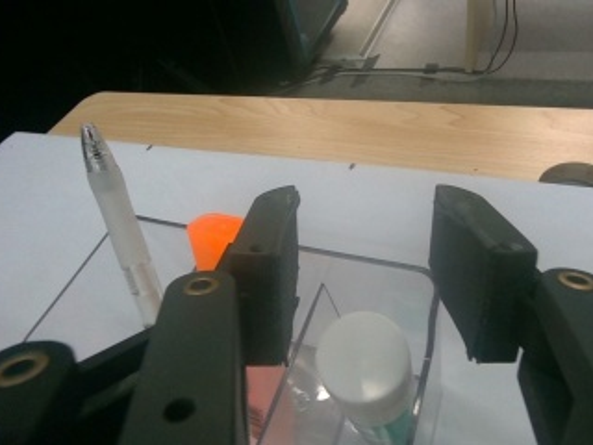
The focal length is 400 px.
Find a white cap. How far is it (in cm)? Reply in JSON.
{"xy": [365, 362], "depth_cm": 10.7}
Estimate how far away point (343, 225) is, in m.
0.266
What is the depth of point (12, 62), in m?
1.001
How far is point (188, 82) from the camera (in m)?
1.382
